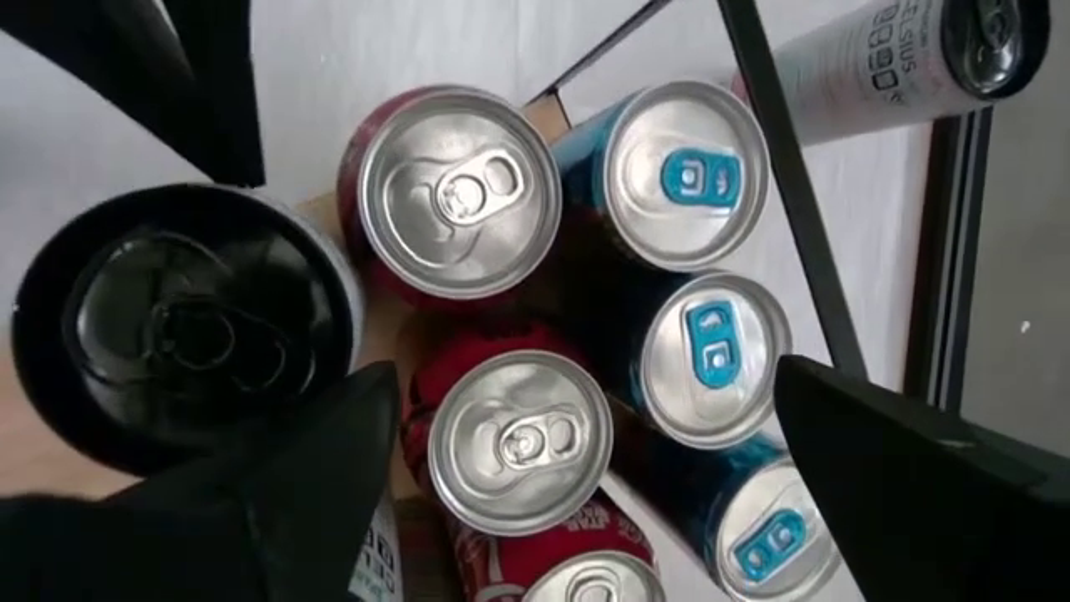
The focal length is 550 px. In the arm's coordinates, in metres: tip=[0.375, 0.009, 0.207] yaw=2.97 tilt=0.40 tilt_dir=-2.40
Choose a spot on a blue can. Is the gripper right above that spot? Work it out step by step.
Blue can: at (711, 343)
Where the gripper would land: (531, 358)
Gap right in the image ≈ 0.051 m
Gap up in the image ≈ 0.004 m
Image right, in the arm's axes = (cos(yaw), sin(yaw)) = (cos(2.97), sin(2.97)) = (-0.985, 0.171)
Image up, in the arm's axes = (-sin(yaw), cos(yaw)) = (-0.171, -0.985)
Move = gap right · image right + gap up · image up = 0.051 · (-0.985, 0.171) + 0.004 · (-0.171, -0.985) = (-0.051, 0.005) m
Goal = tip + move = (0.375, 0.009) + (-0.051, 0.005) = (0.324, 0.014) m
Length of the move = √((-0.051)² + 0.005²) = 0.051 m
Lined up (within 0.02 m)? 0.051 ≥ 0.02, so no
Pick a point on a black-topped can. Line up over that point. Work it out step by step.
Black-topped can: at (186, 326)
Where the gripper would land: (531, 358)
Gap right in the image ≈ -0.073 m
Gap up in the image ≈ 0.014 m
Image right, in the arm's axes = (cos(yaw), sin(yaw)) = (cos(2.97), sin(2.97)) = (-0.985, 0.171)
Image up, in the arm's axes = (-sin(yaw), cos(yaw)) = (-0.171, -0.985)
Move = gap right · image right + gap up · image up = -0.073 · (-0.985, 0.171) + 0.014 · (-0.171, -0.985) = (0.070, -0.026) m
Goal = tip + move = (0.375, 0.009) + (0.070, -0.026) = (0.445, -0.017) m
Length of the move = √(0.070² + (-0.026)²) = 0.075 m
Lined up before the move (within 0.02 m)? 0.075 ≥ 0.02, so no
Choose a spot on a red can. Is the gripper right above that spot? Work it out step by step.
Red can: at (519, 438)
Where the gripper would land: (531, 358)
Gap right in the image ≈ -0.003 m
Gap up in the image ≈ -0.023 m
Image right, in the arm's axes = (cos(yaw), sin(yaw)) = (cos(2.97), sin(2.97)) = (-0.985, 0.171)
Image up, in the arm's axes = (-sin(yaw), cos(yaw)) = (-0.171, -0.985)
Move = gap right · image right + gap up · image up = -0.003 · (-0.985, 0.171) + (-0.023) · (-0.171, -0.985) = (0.007, 0.022) m
Goal = tip + move = (0.375, 0.009) + (0.007, 0.022) = (0.382, 0.031) m
Length of the move = √(0.007² + 0.022²) = 0.023 m
Lined up (within 0.02 m)? 0.023 ≥ 0.02, so no
